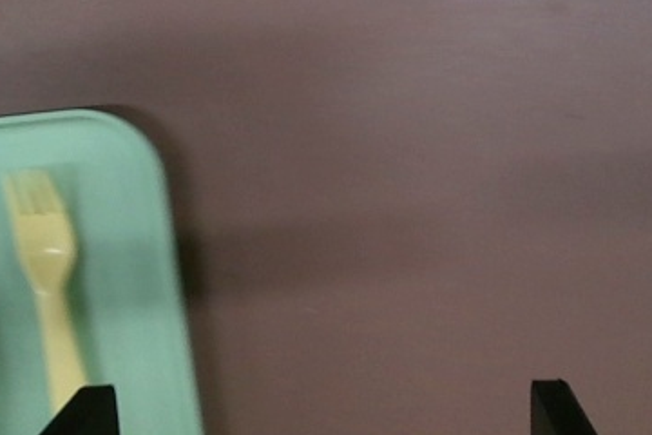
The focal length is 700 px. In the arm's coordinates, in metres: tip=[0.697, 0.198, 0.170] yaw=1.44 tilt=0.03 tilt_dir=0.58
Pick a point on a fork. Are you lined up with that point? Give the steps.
Fork: pixel (47, 270)
Spot straight below the gripper: (337, 214)
Gap right in the image ≈ -0.133 m
Gap up in the image ≈ -0.022 m
Image right, in the arm's axes = (cos(yaw), sin(yaw)) = (cos(1.44), sin(1.44)) = (0.130, 0.991)
Image up, in the arm's axes = (-sin(yaw), cos(yaw)) = (-0.991, 0.130)
Move = gap right · image right + gap up · image up = -0.133 · (0.130, 0.991) + (-0.022) · (-0.991, 0.130) = (0.005, -0.135) m
New position = tip + move = (0.697, 0.198) + (0.005, -0.135) = (0.702, 0.063) m
Distance to move = √(0.005² + (-0.135)²) = 0.135 m
Lined up (within 0.02 m)? 0.135 ≥ 0.02, so no
